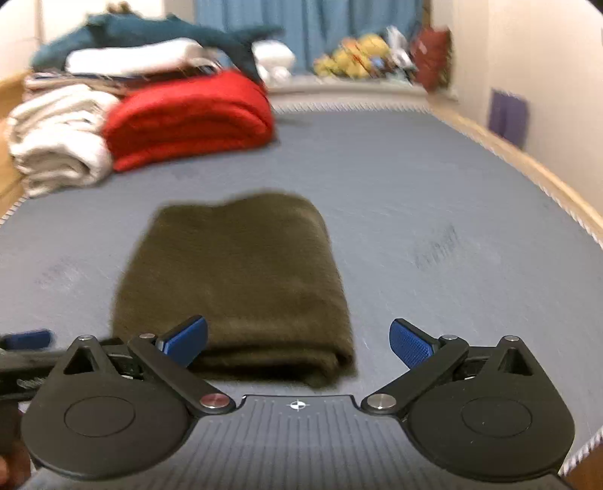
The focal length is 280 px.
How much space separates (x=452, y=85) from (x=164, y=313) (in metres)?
1.633

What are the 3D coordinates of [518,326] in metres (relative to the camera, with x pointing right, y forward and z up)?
(0.314, 0.311, -0.101)

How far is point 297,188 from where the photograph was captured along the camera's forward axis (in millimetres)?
632

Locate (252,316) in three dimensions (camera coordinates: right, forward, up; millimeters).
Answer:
(-51, 292, -62)

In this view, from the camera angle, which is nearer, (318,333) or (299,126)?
(318,333)

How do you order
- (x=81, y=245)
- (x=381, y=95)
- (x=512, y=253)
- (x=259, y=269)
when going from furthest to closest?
(x=381, y=95), (x=81, y=245), (x=512, y=253), (x=259, y=269)

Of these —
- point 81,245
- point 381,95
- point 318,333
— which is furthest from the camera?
point 381,95

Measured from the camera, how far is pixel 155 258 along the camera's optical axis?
0.343 metres

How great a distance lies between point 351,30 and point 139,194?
1776 mm

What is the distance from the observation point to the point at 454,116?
43.57 inches

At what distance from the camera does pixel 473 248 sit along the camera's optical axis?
44.7cm

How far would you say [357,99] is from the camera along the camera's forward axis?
4.101 ft

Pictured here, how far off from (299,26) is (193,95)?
135.1 centimetres

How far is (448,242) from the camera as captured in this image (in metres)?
0.463

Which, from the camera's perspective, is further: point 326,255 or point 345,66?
point 345,66

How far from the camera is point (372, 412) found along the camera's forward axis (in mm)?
56

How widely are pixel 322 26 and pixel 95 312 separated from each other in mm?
2024

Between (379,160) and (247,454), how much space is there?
0.807 m

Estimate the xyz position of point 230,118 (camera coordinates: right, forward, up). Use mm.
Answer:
(-206, 741, 405)

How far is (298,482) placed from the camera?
36 mm

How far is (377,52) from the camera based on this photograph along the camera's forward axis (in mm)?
1189

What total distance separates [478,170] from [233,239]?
758 mm
